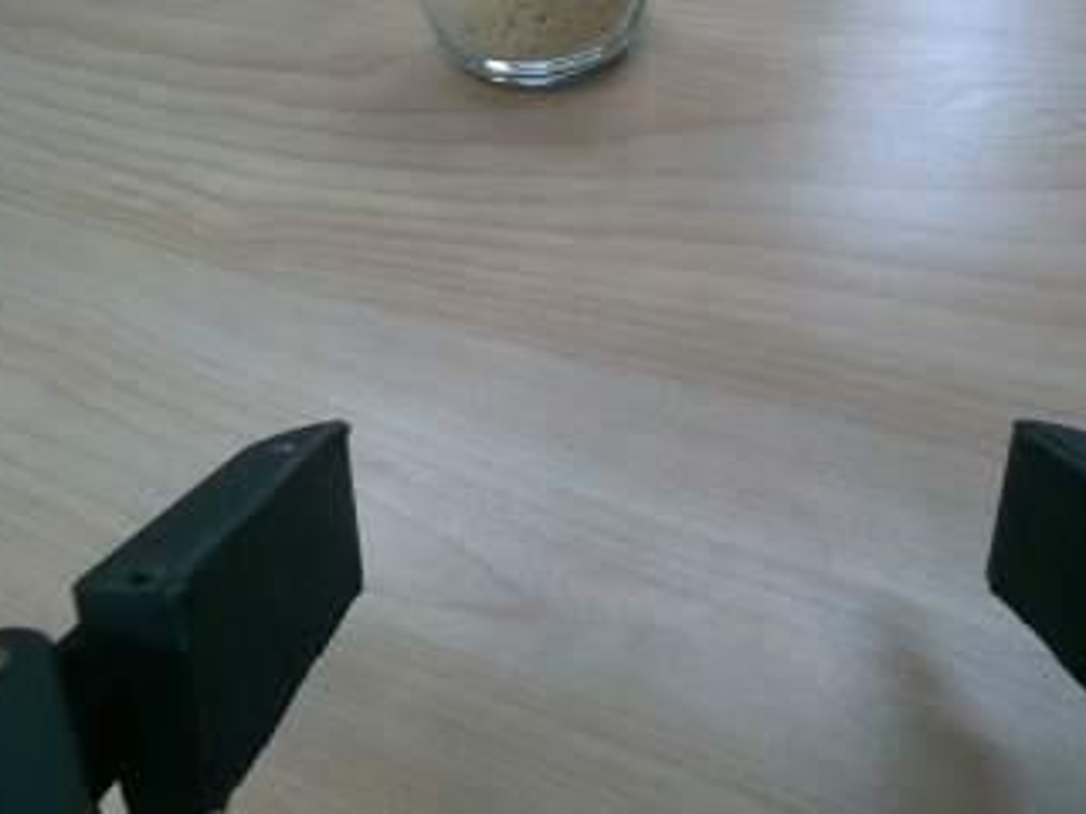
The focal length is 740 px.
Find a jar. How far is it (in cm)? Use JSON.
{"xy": [520, 42], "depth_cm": 18.0}
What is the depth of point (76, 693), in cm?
5.9
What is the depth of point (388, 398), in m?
0.145
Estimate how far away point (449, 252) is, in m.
0.166
